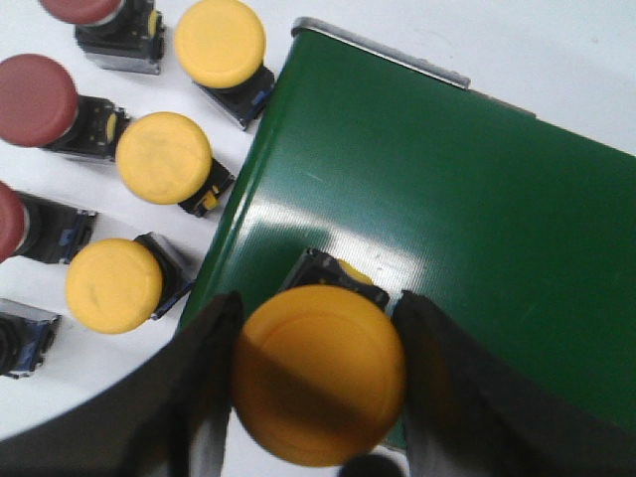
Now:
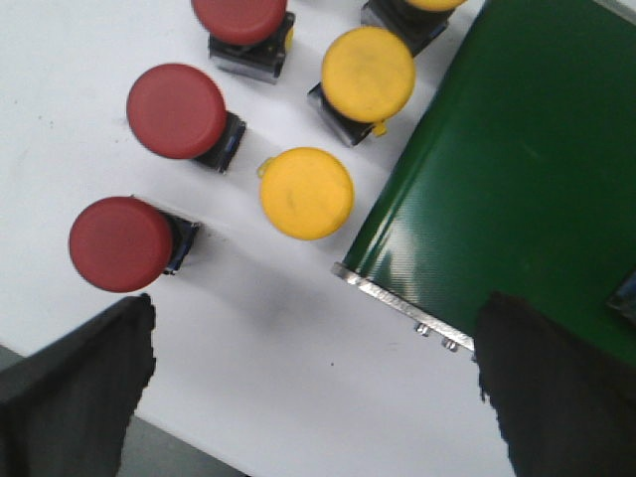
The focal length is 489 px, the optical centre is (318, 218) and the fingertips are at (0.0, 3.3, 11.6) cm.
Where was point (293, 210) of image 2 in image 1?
[97, 305]
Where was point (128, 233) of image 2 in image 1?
out of view
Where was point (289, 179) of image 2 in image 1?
[90, 276]
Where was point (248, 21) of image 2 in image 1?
[35, 126]
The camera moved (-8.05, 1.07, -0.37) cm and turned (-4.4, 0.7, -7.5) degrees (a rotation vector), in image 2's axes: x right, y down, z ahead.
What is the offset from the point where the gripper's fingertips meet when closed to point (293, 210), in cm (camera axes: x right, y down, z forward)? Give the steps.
Match in image 1: (97, 305)
Lens distortion: small
With the camera's turn undone = (97, 305) rotated by (4.4, -0.7, 7.5) degrees = (85, 237)
Shift in x = 85 - 293 = -208 px
Pixels from centre = 85 - 318 = -233 px
Depth = (focal length * move right - pixels from centre * move ahead) / shift = (489 * (-8.05) - (-233) * (-0.37)) / (-208) = (-3936.45 - 86.21) / (-208) = -4022.66 / (-208) = 19.3 cm
Right of the camera = (x - centre x) * depth / focal length = (293 - 318) * 19.3 / 489 = -1.0 cm
Down from the camera = (y - centre y) * depth / focal length = (210 - 218) * 19.3 / 489 = -0.3 cm
From the fingertips = (right, down, depth) - fingertips = (-1.0, -0.3, 19.3) - (0.0, 3.3, 11.6) = (-1.0, -3.6, 7.7) cm
If I closed now, would that point be between the fingertips? no
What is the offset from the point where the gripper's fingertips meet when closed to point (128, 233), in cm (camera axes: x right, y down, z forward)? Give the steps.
Match in image 1: out of view, so can't triangulate
Estimated depth ≈ 19.2 cm
Right of the camera = (x - centre x) * depth / focal length = (128 - 318) * 19.2 / 489 = -7.5 cm
Down from the camera = (y - centre y) * depth / focal length = (233 - 218) * 19.2 / 489 = 0.6 cm
From the fingertips = (right, down, depth) - fingertips = (-7.5, 0.6, 19.2) - (0.0, 3.3, 11.6) = (-7.5, -2.7, 7.6) cm
If I closed now, would that point be between the fingertips? no
